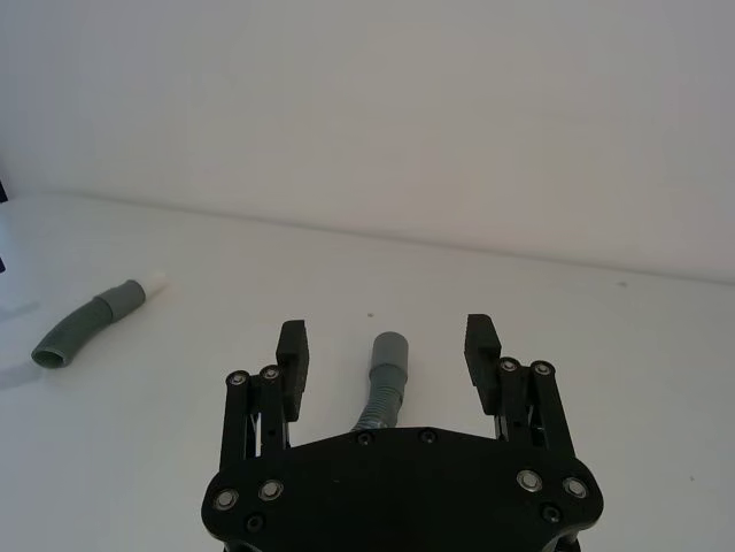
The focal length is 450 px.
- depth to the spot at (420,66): 40 centimetres
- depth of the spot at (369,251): 49 centimetres
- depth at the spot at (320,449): 12 centimetres
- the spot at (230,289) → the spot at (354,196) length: 16 centimetres
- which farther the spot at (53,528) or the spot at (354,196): The spot at (354,196)
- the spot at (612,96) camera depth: 36 centimetres
